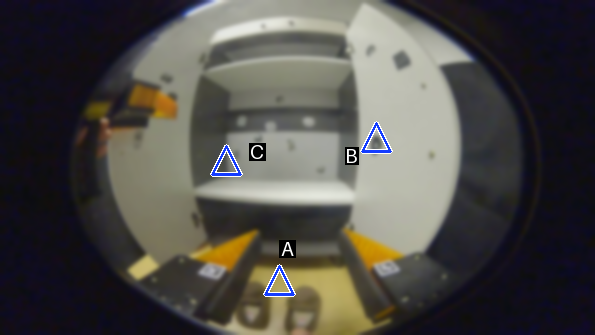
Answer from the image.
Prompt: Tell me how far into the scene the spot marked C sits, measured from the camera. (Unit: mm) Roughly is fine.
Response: 626

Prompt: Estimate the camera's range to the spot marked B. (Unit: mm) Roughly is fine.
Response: 249

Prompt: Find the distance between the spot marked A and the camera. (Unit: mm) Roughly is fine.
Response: 359

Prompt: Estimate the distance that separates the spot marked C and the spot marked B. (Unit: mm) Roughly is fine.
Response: 610

